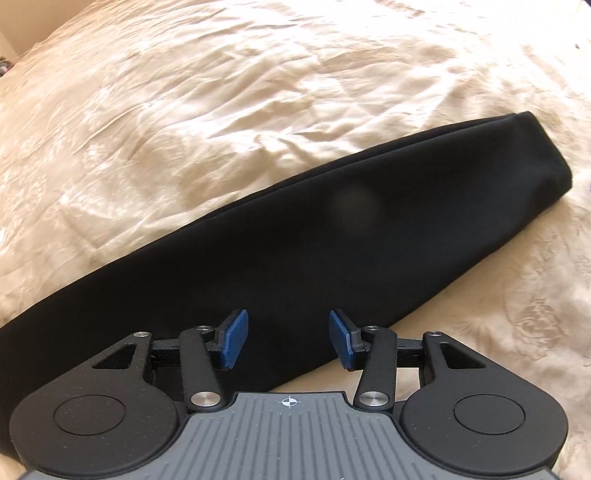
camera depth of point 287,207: 7.4 in.
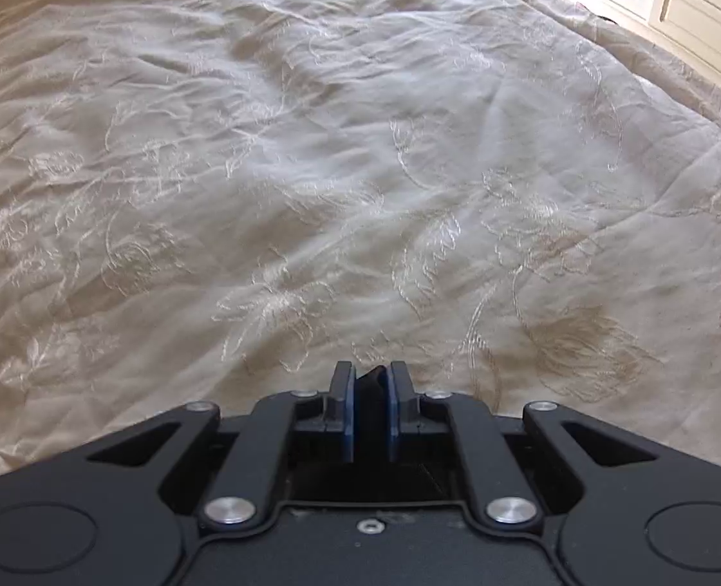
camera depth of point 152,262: 10.9 in.
